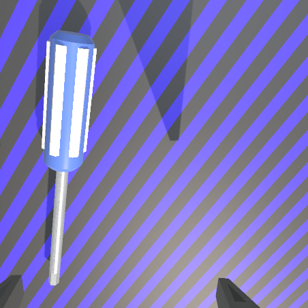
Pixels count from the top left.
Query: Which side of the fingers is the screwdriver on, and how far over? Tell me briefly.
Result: Compared with the fingertips, the screwdriver sits off to the side by 2.6 centimeters left.
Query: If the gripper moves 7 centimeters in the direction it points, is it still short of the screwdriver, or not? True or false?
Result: false
